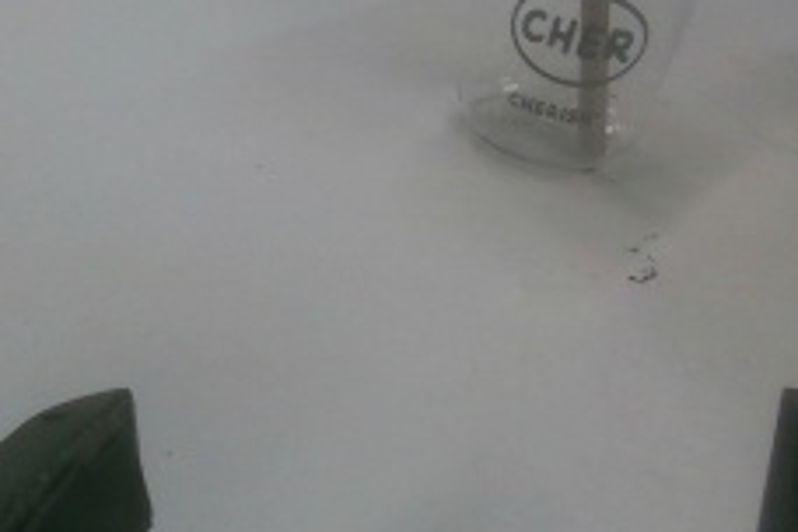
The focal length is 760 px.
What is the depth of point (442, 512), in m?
0.171
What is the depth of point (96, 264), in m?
0.210
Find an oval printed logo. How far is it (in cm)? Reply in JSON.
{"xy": [582, 33], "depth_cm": 23.5}
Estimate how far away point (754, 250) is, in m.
0.262
